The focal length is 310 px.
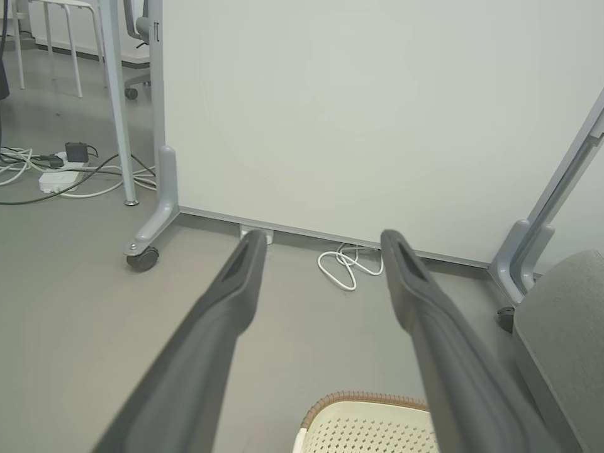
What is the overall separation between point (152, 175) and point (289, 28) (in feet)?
2.57

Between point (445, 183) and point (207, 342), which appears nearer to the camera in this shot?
point (207, 342)

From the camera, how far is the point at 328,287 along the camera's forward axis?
81.2 cm

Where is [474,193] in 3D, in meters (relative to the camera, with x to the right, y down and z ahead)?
(0.451, -0.086, 0.757)

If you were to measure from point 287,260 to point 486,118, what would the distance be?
0.62m

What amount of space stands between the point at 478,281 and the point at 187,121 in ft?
3.09

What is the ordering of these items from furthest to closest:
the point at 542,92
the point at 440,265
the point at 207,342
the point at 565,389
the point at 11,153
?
1. the point at 11,153
2. the point at 440,265
3. the point at 542,92
4. the point at 565,389
5. the point at 207,342

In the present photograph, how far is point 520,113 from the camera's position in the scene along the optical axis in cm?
64.1

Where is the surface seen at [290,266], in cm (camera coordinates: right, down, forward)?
(-3.0, 11.0, 85.9)

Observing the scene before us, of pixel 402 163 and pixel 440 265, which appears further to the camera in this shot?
pixel 440 265

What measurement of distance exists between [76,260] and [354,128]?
72.8 centimetres

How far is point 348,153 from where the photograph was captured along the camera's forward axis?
2.444ft

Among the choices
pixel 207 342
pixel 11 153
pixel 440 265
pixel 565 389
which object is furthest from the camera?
pixel 11 153

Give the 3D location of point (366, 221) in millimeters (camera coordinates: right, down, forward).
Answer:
(180, -13, 843)

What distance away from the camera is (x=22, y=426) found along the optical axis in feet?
1.57

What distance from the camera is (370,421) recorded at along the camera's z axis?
0.44 m

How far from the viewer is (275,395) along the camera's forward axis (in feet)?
1.85

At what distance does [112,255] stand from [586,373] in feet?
3.25

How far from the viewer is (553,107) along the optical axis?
624 millimetres

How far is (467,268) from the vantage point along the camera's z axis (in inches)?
37.88

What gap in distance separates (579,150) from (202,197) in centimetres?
96.8

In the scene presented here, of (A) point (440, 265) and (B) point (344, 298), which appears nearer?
(B) point (344, 298)

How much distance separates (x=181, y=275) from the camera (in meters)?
0.78
